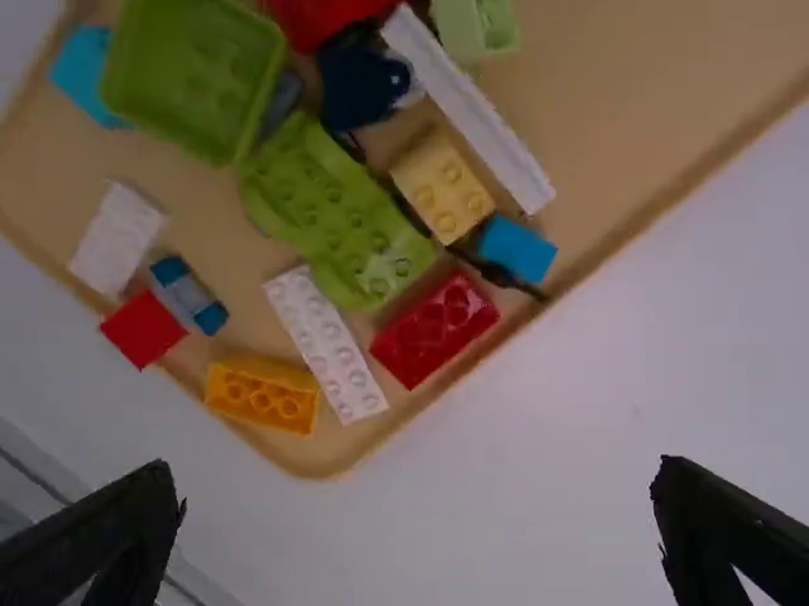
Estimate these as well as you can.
camera frame: the location of the red block at (445, 322) relative to the small yellow block at (434, 176), as left/right, up/down, forward/back distances? In mm, please. Count left and up and forward as positive. Return JSON. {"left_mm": -7, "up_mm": -70, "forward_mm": 20}
What's the sideways direction that gets the gripper clear of the wooden tray at (633, 95)? Return JSON. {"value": "left"}
Keeping the blue block at (510, 245) where it is, which way must the wooden tray at (633, 95) be moved to reach it, right or left? Return JSON. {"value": "left"}
Image-space vertical direction needed to move the wooden tray at (633, 95) onto the blue block at (510, 245): up or down? Return JSON. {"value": "down"}
